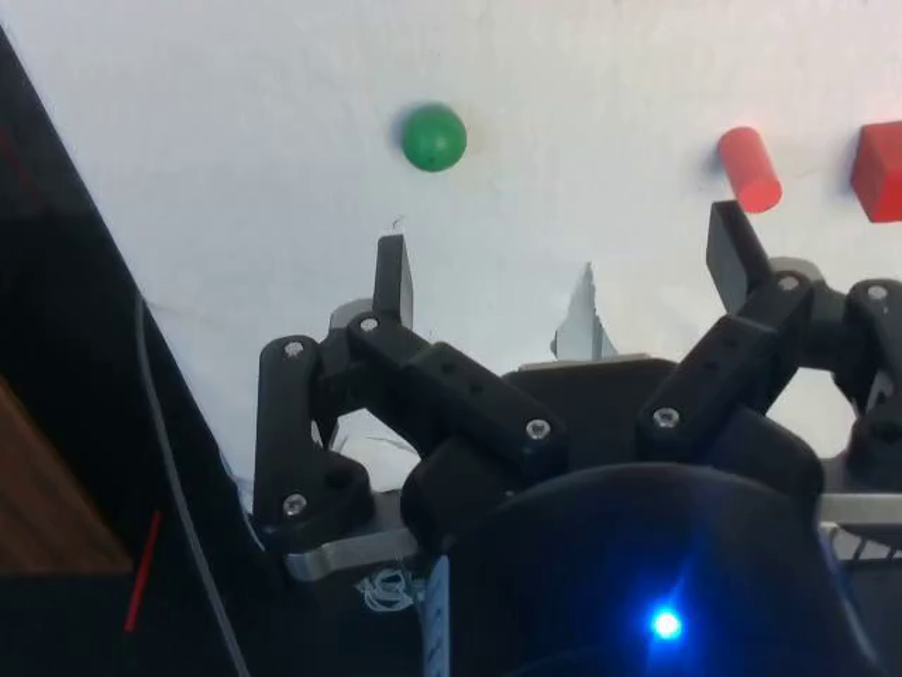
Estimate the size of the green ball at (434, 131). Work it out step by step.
Physical span ≈ 4.2 cm
Edges: (434, 105), (434, 171)
Span in pixels = 171 - 105 = 66 px
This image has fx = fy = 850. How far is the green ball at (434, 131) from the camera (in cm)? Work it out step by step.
Depth = focal length · physical span / span in pixels = 850 · 4.2 / 66 = 54.1 cm
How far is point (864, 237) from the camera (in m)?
0.662
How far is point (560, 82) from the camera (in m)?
0.568
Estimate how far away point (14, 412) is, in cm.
104.0
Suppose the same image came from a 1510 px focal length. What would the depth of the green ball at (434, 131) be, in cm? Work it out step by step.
Depth = focal length · physical span / span in pixels = 1510 · 4.2 / 66 = 96.1 cm
